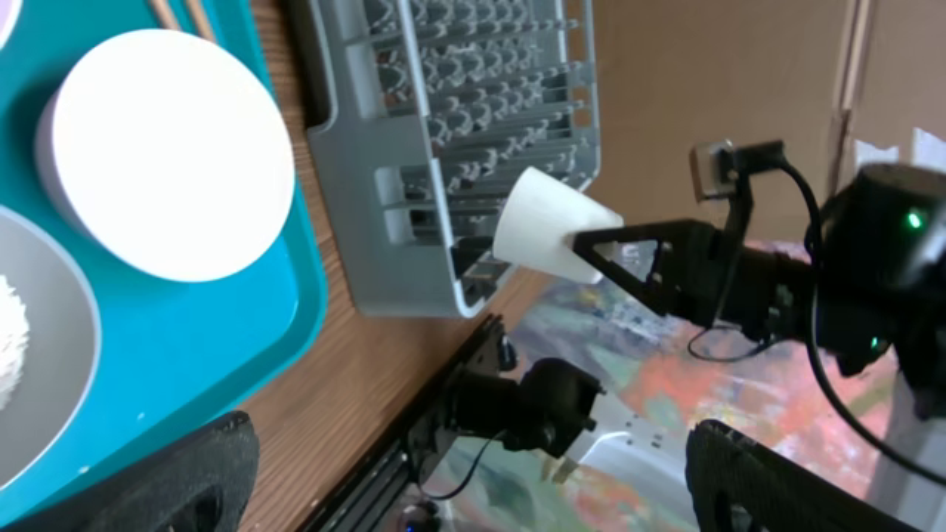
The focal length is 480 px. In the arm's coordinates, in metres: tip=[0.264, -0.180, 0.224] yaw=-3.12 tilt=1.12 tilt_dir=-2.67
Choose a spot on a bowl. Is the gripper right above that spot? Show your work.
Bowl: pixel (166, 163)
Spot straight below the gripper: (7, 330)
Gap right in the picture ≈ 0.070 m
Gap up in the picture ≈ 0.081 m
Picture right, in the arm's axes = (cos(yaw), sin(yaw)) = (cos(-3.12), sin(-3.12)) = (-1.000, -0.022)
Picture up, in the arm's axes = (-sin(yaw), cos(yaw)) = (0.022, -1.000)
Move = gap right * picture right + gap up * picture up = 0.070 * (-1.000, -0.022) + 0.081 * (0.022, -1.000) = (-0.068, -0.083) m
New position = tip + move = (0.264, -0.180) + (-0.068, -0.083) = (0.196, -0.263) m
Distance to move = sqrt((-0.068)^2 + (-0.083)^2) = 0.107 m
Lined up (within 0.02 m)? 0.107 >= 0.02, so no
